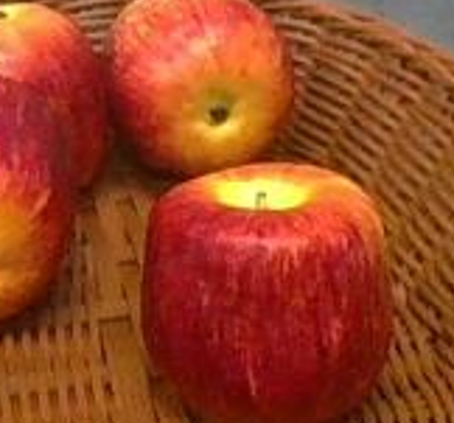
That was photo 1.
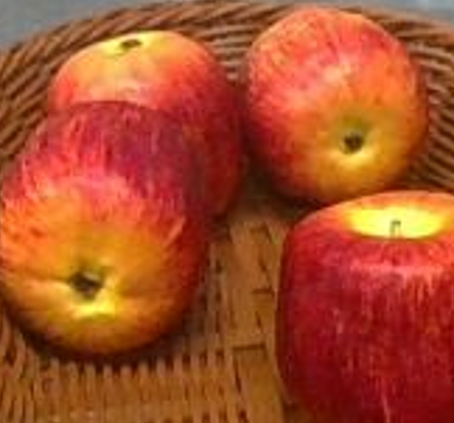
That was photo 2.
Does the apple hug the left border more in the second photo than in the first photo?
No.

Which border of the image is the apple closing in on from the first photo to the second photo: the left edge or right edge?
Right edge.

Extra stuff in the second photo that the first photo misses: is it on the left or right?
Left.

